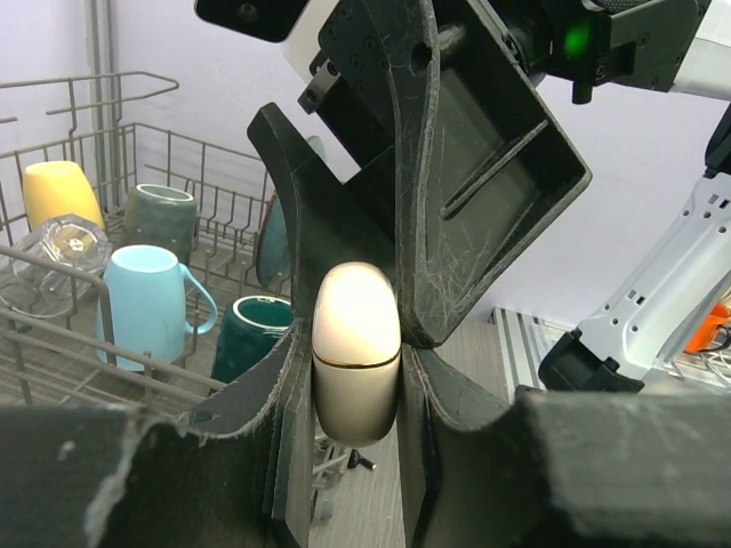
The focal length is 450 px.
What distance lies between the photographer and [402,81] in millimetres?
133

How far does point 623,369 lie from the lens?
422 mm

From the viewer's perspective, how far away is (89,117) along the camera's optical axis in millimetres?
673

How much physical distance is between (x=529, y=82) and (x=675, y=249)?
352 mm

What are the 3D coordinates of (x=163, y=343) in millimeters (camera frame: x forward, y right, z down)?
(436, -198, 65)

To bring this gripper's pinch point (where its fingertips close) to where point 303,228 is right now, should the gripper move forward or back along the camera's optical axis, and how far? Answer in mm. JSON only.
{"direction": "forward", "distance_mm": 40}

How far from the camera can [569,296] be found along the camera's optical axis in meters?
0.77

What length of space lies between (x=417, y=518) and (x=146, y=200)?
1.862 ft

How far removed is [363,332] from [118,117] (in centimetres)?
79.4

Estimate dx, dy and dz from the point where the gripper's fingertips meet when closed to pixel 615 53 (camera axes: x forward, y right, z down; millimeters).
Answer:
(66, 124, -127)

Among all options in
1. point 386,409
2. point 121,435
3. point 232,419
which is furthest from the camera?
point 386,409

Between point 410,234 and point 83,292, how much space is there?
17.98 inches

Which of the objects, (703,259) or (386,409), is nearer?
(386,409)

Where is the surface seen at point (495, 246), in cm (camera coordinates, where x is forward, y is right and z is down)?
(13.8, 4.0, -0.9)

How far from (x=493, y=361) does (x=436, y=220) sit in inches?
22.50

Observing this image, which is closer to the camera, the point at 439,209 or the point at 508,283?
the point at 439,209

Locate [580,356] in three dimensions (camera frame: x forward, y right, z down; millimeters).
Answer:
(453, 217, 81)

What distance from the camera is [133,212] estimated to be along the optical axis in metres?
0.56

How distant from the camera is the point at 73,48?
0.65 metres

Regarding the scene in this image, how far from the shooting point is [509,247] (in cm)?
13.7

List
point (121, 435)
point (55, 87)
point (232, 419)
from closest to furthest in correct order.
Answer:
point (121, 435) < point (232, 419) < point (55, 87)

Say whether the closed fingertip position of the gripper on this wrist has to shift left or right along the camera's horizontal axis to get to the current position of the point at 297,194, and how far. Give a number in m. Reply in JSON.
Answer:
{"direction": "left", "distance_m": 0.027}

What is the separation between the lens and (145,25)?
68.0cm

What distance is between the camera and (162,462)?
3.8 centimetres

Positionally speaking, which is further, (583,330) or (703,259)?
(583,330)

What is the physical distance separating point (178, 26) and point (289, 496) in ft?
2.55

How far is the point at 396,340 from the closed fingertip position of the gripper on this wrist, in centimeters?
4.1
